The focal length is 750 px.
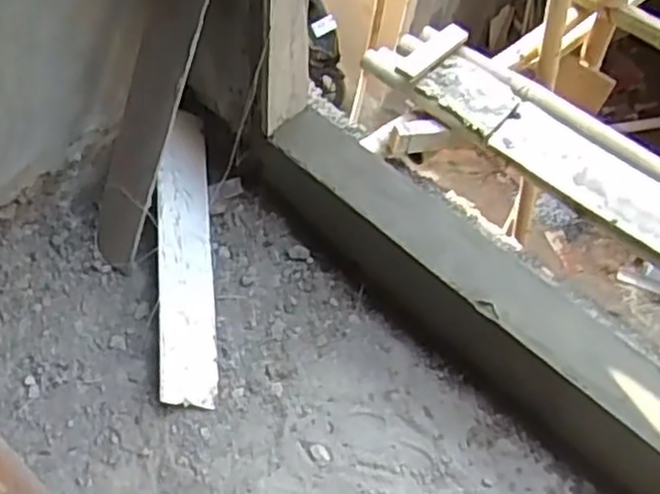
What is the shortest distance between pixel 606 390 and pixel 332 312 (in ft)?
1.725

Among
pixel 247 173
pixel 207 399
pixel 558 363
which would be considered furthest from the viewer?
pixel 247 173

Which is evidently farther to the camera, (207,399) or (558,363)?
(207,399)

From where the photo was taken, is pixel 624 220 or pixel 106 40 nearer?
pixel 106 40

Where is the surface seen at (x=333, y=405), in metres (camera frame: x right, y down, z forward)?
(0.007, 0.304, 1.429)

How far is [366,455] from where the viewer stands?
1388mm

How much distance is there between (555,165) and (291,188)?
1.846 ft

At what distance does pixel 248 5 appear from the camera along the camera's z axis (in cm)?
118.9

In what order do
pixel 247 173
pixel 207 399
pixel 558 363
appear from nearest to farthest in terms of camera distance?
pixel 558 363 < pixel 207 399 < pixel 247 173

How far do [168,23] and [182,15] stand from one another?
3.3 cm

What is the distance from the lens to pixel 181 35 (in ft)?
3.966

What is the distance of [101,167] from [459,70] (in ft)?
2.686

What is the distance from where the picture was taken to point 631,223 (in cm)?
151.3

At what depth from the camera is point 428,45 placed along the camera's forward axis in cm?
172.4

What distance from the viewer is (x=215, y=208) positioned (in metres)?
1.567

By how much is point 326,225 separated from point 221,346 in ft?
1.028

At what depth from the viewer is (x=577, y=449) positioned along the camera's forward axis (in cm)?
137.8

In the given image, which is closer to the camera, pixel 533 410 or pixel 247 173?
pixel 533 410

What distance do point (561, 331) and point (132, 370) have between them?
0.790m

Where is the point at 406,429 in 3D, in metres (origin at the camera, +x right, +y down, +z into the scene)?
(0.143, 0.344, 1.407)

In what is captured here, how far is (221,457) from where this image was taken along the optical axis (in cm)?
135.4

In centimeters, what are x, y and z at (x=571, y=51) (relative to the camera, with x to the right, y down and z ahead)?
(65.4, -53.0, 203.0)

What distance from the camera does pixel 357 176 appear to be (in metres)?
1.449
